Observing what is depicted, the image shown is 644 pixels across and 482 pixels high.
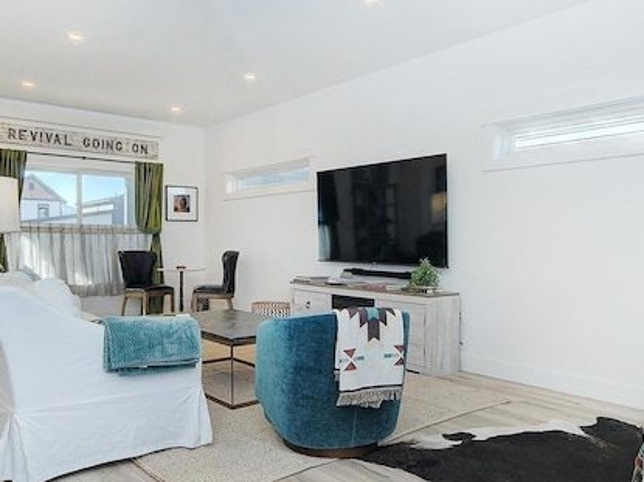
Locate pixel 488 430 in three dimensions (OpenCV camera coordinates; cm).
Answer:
(94, 107, 310)

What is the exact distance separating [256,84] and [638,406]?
448cm

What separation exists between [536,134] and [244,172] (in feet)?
13.4

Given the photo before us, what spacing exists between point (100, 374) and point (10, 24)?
10.3 ft

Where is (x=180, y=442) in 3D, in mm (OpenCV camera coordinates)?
(-713, 1021, 2783)

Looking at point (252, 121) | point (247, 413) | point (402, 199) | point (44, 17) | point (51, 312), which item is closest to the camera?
point (51, 312)

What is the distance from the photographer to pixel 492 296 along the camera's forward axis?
4.41 meters

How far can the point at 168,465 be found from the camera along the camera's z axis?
2.57 m

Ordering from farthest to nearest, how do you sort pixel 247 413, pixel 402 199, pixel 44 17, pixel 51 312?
pixel 402 199
pixel 44 17
pixel 247 413
pixel 51 312

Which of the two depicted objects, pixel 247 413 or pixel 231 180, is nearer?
pixel 247 413

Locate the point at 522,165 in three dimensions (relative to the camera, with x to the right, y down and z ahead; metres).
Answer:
(1.52, -0.57, 4.21)

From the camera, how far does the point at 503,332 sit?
434 cm

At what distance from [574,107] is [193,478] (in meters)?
3.41

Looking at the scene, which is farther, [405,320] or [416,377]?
[416,377]

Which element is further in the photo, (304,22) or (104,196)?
(104,196)

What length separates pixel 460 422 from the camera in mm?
3246

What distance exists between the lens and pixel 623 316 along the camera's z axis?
12.0ft

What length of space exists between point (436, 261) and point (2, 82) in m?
4.79

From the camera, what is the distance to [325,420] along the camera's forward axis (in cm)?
263

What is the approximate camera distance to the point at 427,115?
4930mm

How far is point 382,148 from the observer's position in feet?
17.5

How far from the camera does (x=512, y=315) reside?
4.28 meters

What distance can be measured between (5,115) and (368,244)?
4500mm
